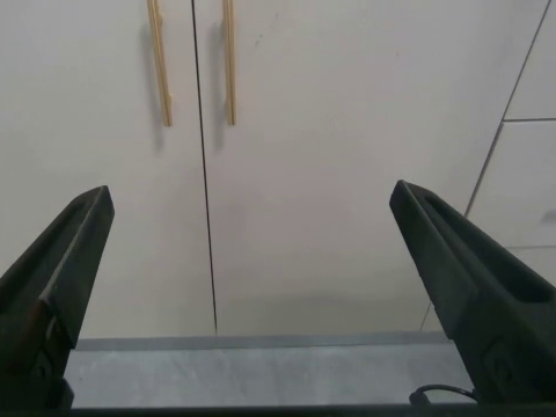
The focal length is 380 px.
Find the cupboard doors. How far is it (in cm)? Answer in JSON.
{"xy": [321, 116], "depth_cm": 46.8}
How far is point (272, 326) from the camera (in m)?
0.70
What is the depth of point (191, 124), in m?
0.47
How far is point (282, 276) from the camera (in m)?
0.62
